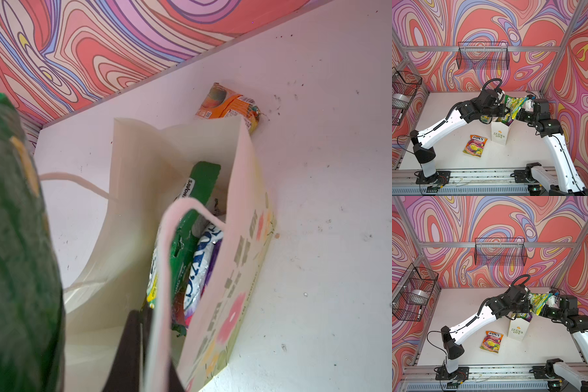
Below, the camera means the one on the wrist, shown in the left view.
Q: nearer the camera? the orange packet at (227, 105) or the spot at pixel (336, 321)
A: The spot at pixel (336, 321)
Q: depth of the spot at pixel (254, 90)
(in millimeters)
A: 456 millimeters
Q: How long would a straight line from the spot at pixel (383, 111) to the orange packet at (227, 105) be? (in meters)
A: 0.201 meters
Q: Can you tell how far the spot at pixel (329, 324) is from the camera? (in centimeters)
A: 32.3 centimeters
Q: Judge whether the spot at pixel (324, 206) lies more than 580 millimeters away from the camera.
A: No
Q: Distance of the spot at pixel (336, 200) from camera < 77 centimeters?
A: Yes
